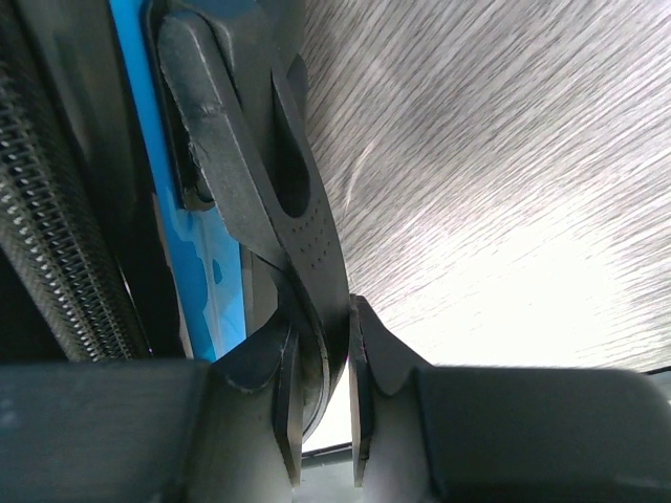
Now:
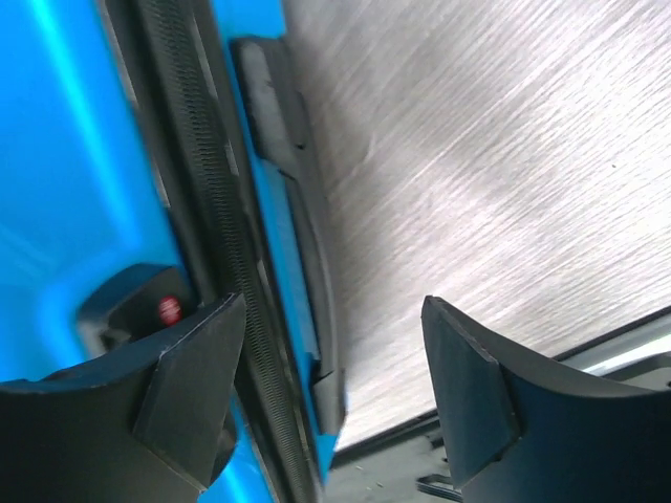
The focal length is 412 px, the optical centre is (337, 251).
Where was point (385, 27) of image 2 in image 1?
out of view
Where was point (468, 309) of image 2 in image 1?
[635, 238]
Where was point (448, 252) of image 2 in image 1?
[613, 116]
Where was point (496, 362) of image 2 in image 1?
on the gripper
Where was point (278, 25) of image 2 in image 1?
out of view
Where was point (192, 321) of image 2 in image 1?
on the gripper
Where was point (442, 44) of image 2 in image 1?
out of view
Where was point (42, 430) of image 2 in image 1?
on the gripper
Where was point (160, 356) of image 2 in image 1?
on the gripper
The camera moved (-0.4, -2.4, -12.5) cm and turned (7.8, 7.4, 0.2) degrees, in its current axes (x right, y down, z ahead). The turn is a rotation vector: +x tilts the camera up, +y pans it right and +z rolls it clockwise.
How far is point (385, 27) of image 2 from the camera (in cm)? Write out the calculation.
In image 1: out of view, so can't triangulate
Estimated depth ~ 21.5 cm
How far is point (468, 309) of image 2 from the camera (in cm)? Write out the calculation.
In image 1: (635, 238)
Lens distortion: small
With the camera's turn undone = (635, 238) rotated by (-7.8, -7.4, -0.2) degrees = (562, 292)
Parallax in x = 562 - 468 = 94 px
Pixels from centre = 562 - 337 = 225 px
Depth = (focal length * move right - pixels from centre * move ahead) / parallax = (412 * (-0.4) - 225 * (-12.5)) / 94 = (-164.8 - (-2812.5)) / 94 = 2647.7 / 94 = 28.2 cm
